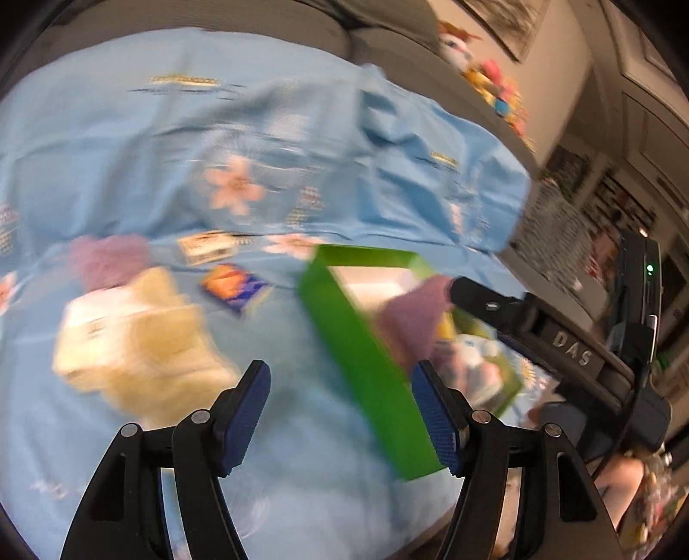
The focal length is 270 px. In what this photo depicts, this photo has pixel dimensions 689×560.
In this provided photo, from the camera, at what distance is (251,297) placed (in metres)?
0.292

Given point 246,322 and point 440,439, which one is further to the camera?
point 246,322

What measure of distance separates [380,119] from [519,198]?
0.445 m

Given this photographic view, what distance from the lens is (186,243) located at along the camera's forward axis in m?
0.325

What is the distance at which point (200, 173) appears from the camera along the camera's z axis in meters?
0.307

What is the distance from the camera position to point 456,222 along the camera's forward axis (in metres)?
0.644

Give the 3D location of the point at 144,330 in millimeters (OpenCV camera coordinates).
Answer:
(-151, 27, 162)

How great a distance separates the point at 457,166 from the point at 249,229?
0.487 m

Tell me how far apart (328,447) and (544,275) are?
1.239m

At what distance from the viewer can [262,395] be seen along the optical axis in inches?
4.09

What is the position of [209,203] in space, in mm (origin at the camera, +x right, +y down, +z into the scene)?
(-195, -136, 342)

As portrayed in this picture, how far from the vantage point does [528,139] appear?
1032mm

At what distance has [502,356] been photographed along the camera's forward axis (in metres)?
0.309

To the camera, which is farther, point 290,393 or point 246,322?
point 246,322

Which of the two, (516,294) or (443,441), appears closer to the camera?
(443,441)

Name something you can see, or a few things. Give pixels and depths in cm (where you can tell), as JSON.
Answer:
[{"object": "pale yellow cloth", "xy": [142, 340], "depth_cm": 16.2}, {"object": "purple cloth", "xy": [108, 259]}]

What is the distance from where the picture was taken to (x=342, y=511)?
0.577 ft

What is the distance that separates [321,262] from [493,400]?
285mm
